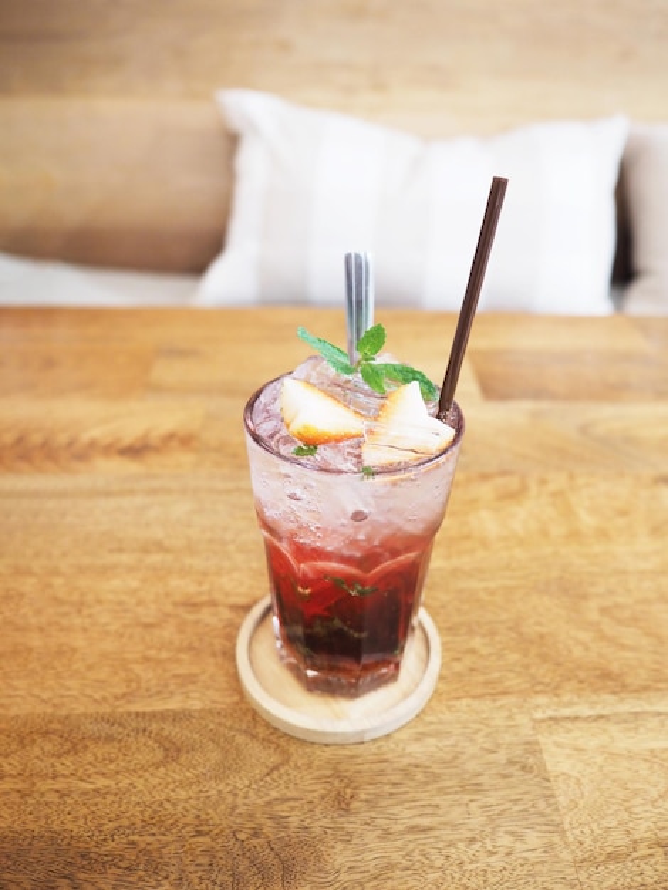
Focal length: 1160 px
Give me the depth of the round wooden coaster at pixel (326, 707).
(A) 104.1 cm
(B) 52.9 cm
-> B
Depth to the mint sprig at pixel (368, 361), please.
(A) 33.0 cm
(B) 51.8 cm
-> B
Between the white pillow at pixel (414, 209) and the brown straw at pixel (472, 293), which is further from where the shot was taken?
(A) the brown straw
(B) the white pillow
-> B
Depth-wise, which is further back, the spot at (630, 755) or the spot at (536, 43)?
(A) the spot at (630, 755)
(B) the spot at (536, 43)
-> B
The mint sprig at pixel (368, 361) from the round wooden coaster at pixel (326, 707), distance?
(A) 24.6 cm
(B) 15.8 cm
-> B
